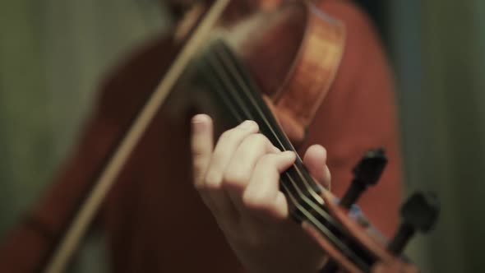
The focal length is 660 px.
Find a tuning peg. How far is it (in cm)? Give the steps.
Location: (415, 219)
Endpoints: (391, 252), (433, 193)
Span in pixels = sqrt((433 - 391)**2 + (252 - 193)**2) = 72 px
Real span ~ 4.2 cm
Depth = focal length * real span / span in pixels = 660 * 4.2 / 72 = 38.5 cm
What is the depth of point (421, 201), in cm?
38.1
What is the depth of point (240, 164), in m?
0.42
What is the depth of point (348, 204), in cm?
42.0
